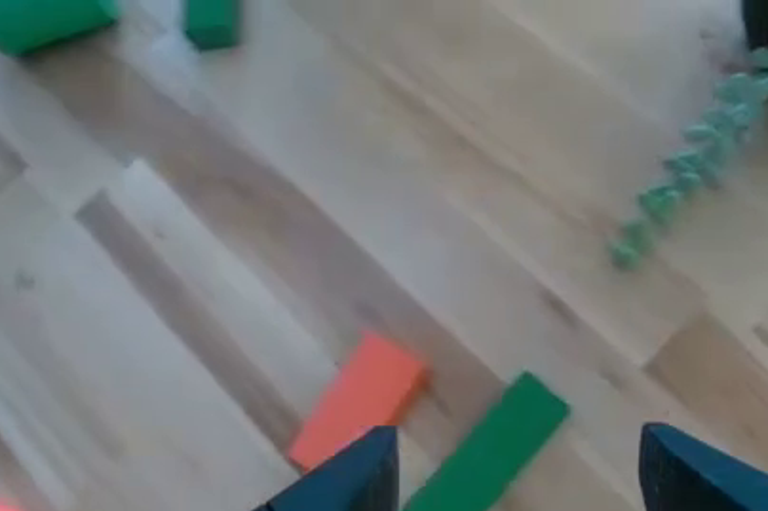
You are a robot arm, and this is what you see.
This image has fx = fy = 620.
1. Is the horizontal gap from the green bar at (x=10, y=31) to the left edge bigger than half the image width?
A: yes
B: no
B
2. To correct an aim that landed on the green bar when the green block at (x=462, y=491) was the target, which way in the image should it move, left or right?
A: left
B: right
B
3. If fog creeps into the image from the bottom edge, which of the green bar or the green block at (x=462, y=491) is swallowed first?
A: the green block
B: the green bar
A
